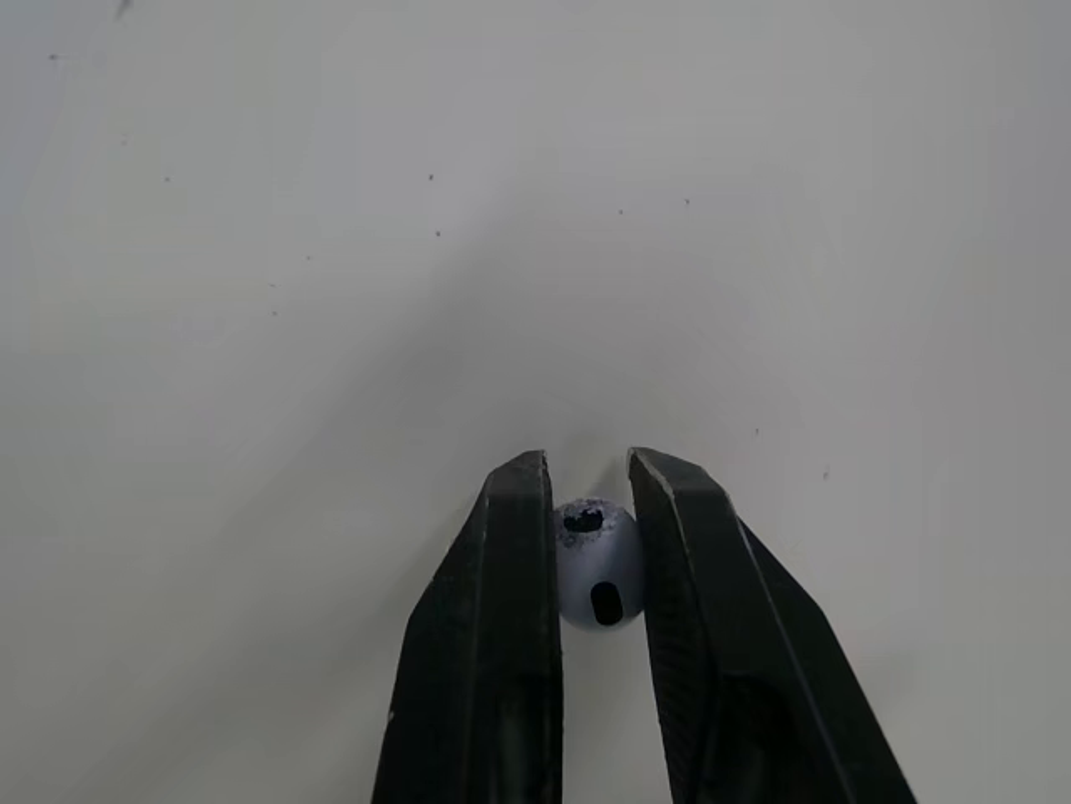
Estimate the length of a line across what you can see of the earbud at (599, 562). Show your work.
Physical size ≈ 1.8 cm
Endpoints: (597, 500), (603, 629)
Apparent size = √((603 − 597)² + (629 − 500)²) = 129 px
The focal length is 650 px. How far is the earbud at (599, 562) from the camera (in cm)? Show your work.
Depth = focal length × physical size ÷ apparent size = 650 × 1.8 ÷ 129 = 9.1 cm
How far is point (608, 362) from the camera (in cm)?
11.6
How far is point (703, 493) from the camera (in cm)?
8.0
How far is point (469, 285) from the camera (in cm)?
11.2
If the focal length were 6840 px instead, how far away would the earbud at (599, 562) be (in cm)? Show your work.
Depth = focal length × physical size ÷ apparent size = 6840 × 1.8 ÷ 129 = 95.4 cm
